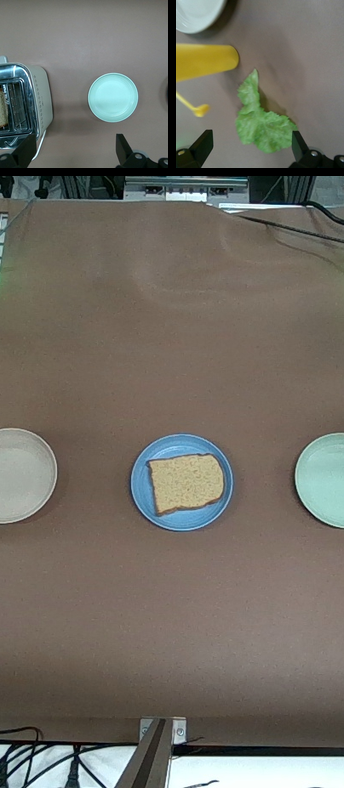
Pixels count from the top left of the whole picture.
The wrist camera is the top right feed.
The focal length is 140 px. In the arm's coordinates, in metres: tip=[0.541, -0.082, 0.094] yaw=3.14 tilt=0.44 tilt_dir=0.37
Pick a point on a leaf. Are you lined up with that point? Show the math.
Leaf: pixel (261, 126)
Going straight down, the gripper lands at: (277, 103)
Gap right in the picture ≈ -0.025 m
Gap up in the picture ≈ -0.043 m
Picture right, in the arm's axes = (cos(yaw), sin(yaw)) = (cos(3.14), sin(3.14)) = (-1.000, 0.002)
Picture up, in the arm's axes = (-sin(yaw), cos(yaw)) = (-0.002, -1.000)
Move = gap right × picture right + gap up × picture up = -0.025 × (-1.000, 0.002) + (-0.043) × (-0.002, -1.000) = (0.025, 0.043) m
Goal = tip + move = (0.541, -0.082) + (0.025, 0.043) = (0.566, -0.039) m
Distance to move = √(0.025² + 0.043²) = 0.050 m
Lined up (within 0.02 m)? 0.050 ≥ 0.02, so no
